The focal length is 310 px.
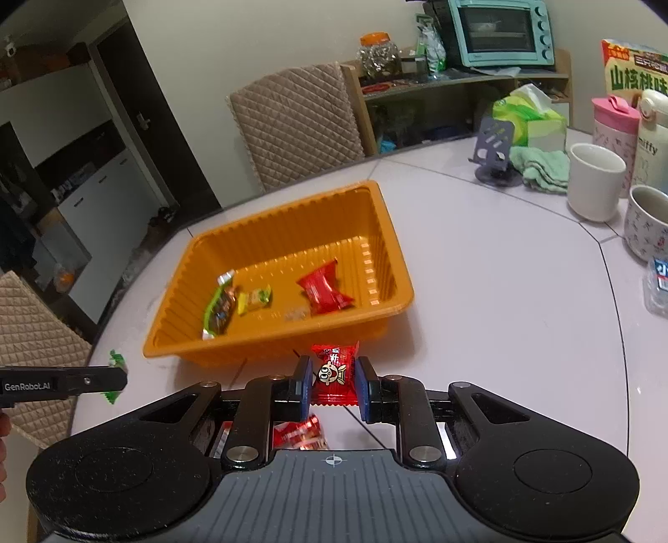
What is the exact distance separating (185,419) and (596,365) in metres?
0.30

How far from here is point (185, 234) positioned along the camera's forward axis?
24.20 inches

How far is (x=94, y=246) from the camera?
1842 mm

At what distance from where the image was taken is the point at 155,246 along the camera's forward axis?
2412mm

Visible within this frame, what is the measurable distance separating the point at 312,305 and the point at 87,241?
235.3 centimetres

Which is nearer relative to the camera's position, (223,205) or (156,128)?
(223,205)

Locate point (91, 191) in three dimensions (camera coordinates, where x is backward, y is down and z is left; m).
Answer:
(-1.856, -0.784, 1.950)

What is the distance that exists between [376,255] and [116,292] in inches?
93.33

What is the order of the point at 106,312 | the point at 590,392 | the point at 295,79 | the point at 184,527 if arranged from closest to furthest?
the point at 184,527 < the point at 590,392 < the point at 295,79 < the point at 106,312

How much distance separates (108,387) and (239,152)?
1362 mm

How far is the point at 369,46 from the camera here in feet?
3.00

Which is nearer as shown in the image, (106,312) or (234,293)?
(234,293)

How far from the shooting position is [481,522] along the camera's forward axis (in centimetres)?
3.7

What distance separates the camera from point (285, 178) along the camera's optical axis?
1166 millimetres

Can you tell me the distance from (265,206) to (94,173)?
7.937 ft

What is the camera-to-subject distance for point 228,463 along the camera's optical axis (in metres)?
0.05

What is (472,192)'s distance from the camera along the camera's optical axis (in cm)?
42.2

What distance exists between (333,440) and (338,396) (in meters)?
0.13

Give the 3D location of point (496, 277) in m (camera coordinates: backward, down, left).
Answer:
(-0.304, -0.013, -0.175)

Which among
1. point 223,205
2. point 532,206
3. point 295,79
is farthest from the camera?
point 223,205

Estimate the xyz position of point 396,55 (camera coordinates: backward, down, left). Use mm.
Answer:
(-902, -866, -231)

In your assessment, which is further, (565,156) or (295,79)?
(295,79)

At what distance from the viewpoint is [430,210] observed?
1.375 ft
